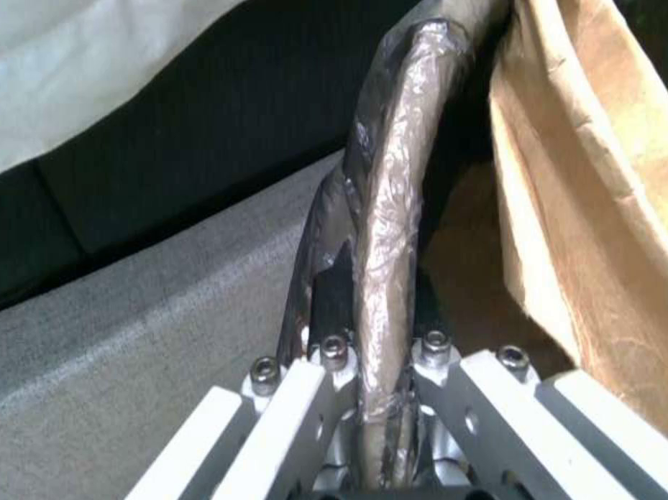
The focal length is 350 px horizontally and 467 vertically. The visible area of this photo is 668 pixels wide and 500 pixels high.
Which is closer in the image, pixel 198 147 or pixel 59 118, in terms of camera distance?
pixel 59 118

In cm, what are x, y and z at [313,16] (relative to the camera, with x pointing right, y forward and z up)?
(-1.2, 21.6, 10.8)

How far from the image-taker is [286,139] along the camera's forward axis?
257 millimetres

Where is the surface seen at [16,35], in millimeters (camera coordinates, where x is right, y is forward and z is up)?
(-102, 112, 52)

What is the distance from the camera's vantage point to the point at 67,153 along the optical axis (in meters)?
0.178

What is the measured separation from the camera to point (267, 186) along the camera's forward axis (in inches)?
10.74

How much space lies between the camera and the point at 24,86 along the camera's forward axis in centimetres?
12.4

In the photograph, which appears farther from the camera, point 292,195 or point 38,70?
point 292,195

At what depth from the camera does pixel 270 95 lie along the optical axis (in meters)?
0.228

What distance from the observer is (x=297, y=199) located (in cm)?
27.6

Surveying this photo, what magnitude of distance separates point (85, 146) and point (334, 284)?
149 mm

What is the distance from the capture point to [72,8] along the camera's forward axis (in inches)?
4.62

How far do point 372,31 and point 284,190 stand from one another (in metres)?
0.109

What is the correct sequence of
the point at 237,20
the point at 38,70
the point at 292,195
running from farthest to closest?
the point at 292,195 → the point at 237,20 → the point at 38,70

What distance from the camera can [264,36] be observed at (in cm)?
20.3

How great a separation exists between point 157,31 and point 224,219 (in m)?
0.124

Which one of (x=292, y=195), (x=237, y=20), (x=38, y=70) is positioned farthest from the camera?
(x=292, y=195)

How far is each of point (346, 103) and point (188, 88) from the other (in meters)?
0.126

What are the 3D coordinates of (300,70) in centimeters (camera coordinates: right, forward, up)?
(-2.2, 23.2, 8.9)

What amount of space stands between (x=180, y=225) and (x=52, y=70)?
120mm

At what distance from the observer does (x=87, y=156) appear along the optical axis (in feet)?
0.597

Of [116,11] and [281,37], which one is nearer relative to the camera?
[116,11]

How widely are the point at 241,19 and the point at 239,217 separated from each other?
10.5 cm
